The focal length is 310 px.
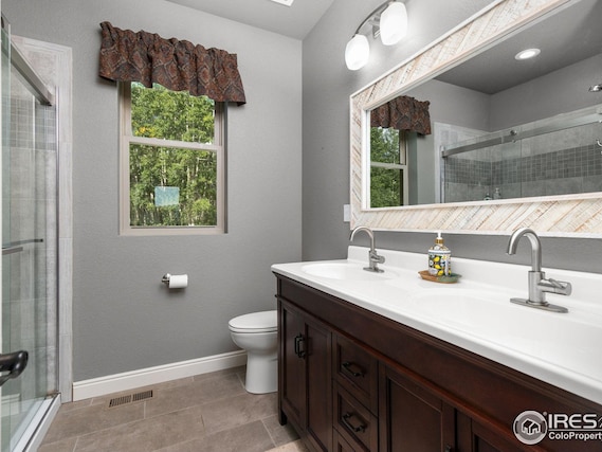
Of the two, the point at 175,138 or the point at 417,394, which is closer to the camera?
the point at 417,394

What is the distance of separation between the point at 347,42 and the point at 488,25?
1027 millimetres

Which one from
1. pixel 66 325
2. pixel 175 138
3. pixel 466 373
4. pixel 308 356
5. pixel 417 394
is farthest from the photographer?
pixel 175 138

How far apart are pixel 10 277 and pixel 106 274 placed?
1.86 feet

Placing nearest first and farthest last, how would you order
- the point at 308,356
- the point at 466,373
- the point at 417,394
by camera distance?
the point at 466,373 < the point at 417,394 < the point at 308,356

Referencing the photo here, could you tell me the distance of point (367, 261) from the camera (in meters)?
1.72

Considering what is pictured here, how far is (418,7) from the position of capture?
141 cm

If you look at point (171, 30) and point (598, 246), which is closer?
point (598, 246)

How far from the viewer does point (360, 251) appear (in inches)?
70.2

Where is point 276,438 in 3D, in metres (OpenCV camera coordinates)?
(-0.12, 1.07, 1.54)

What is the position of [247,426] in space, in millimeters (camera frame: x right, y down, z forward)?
(-288, 1068, 1639)

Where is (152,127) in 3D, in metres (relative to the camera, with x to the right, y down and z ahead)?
(-1.05, -0.70, 2.18)

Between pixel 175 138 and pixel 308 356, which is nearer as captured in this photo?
pixel 308 356

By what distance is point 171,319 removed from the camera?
2.15m

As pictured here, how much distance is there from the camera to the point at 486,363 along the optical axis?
573 mm

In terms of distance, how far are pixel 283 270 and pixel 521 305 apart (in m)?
0.97

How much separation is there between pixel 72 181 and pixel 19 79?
59cm

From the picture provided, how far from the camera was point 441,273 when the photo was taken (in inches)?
46.1

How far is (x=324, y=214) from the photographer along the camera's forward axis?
2.27 meters

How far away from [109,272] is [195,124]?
119 cm

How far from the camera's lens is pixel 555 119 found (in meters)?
0.96

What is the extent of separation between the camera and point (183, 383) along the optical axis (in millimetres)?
2093

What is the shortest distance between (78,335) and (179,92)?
176 centimetres
